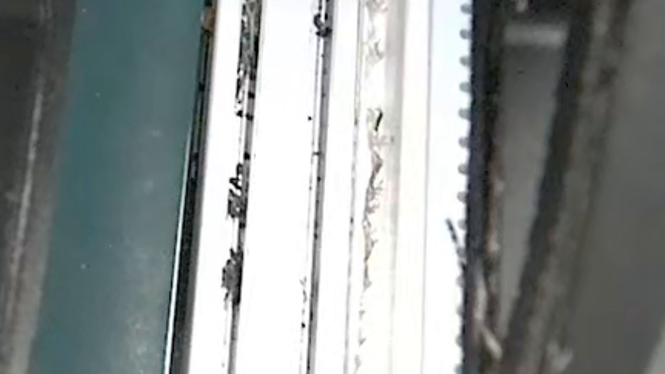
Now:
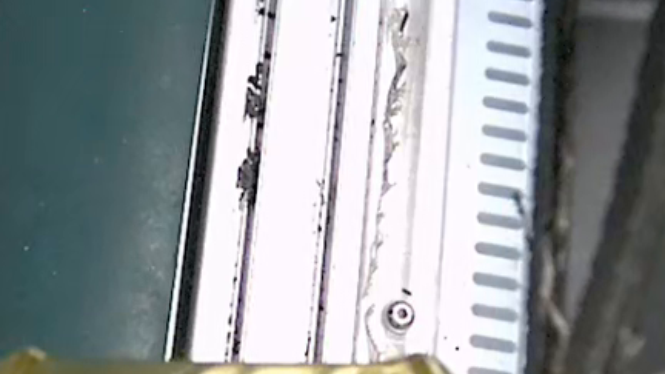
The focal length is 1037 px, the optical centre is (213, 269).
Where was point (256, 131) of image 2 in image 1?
[238, 231]
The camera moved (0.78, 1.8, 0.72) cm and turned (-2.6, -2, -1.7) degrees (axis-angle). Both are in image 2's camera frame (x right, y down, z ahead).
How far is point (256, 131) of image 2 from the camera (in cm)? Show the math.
Same point in image 1: (238, 231)
Lens distortion: small, but non-square pixels can throw off triangulation
Estimated depth ≈ 38.9 cm
